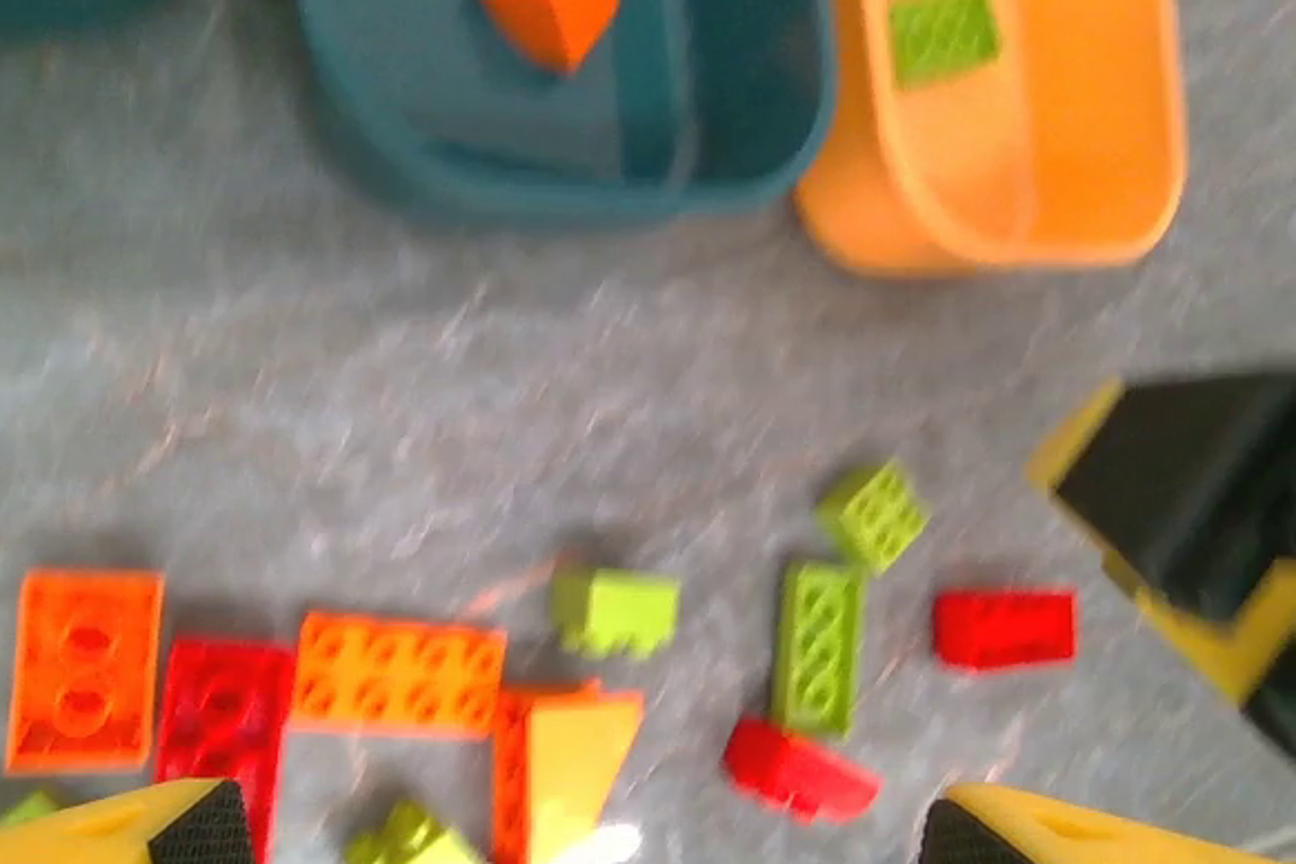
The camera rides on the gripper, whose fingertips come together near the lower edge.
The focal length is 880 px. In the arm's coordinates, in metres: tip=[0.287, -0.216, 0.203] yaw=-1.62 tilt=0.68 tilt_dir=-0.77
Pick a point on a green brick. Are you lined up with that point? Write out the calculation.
Green brick: pixel (941, 32)
Spot straight below the gripper: (303, 645)
Error right in the image ≈ 0.258 m
Error up in the image ≈ 0.241 m
Image right, in the arm's axes = (cos(yaw), sin(yaw)) = (cos(-1.62), sin(-1.62)) = (-0.049, -0.999)
Image up, in the arm's axes = (-sin(yaw), cos(yaw)) = (0.999, -0.049)
Move = error right × image right + error up × image up = 0.258 × (-0.049, -0.999) + 0.241 × (0.999, -0.049) = (0.228, -0.270) m
New position = tip + move = (0.287, -0.216) + (0.228, -0.270) = (0.515, -0.486) m
Distance to move = √(0.228² + (-0.270)²) = 0.353 m
Lined up (within 0.02 m)? 0.353 ≥ 0.02, so no
